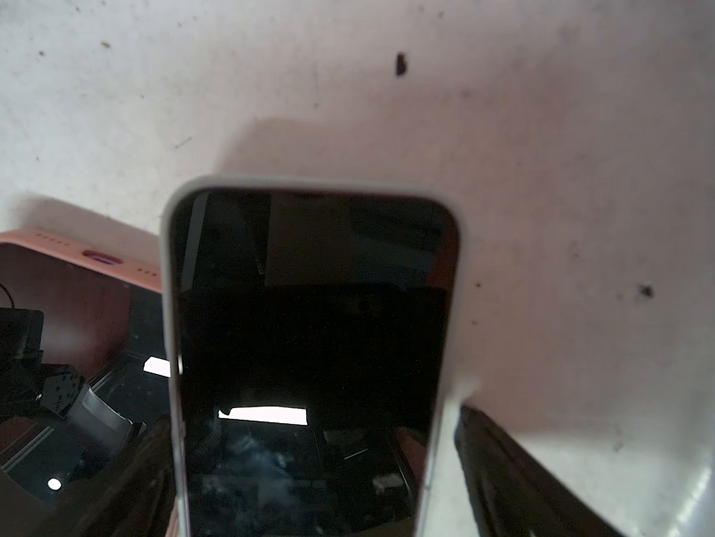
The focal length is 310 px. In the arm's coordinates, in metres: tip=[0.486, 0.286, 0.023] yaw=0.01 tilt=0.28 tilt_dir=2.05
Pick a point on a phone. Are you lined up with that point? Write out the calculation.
Phone: pixel (58, 287)
Going straight down, the gripper lands at: (320, 422)
Offset right in the picture ≈ -0.084 m
Offset up in the picture ≈ 0.041 m
Picture right, in the arm's axes = (cos(yaw), sin(yaw)) = (cos(0.01), sin(0.01)) = (1.000, 0.010)
Picture up, in the arm's axes = (-sin(yaw), cos(yaw)) = (-0.010, 1.000)
Move = offset right × picture right + offset up × picture up = -0.084 × (1.000, 0.010) + 0.041 × (-0.010, 1.000) = (-0.084, 0.040) m
Goal = tip + move = (0.486, 0.286) + (-0.084, 0.040) = (0.402, 0.326) m
Length of the move = √((-0.084)² + 0.040²) = 0.093 m
Lined up (within 0.02 m)? 0.093 ≥ 0.02, so no
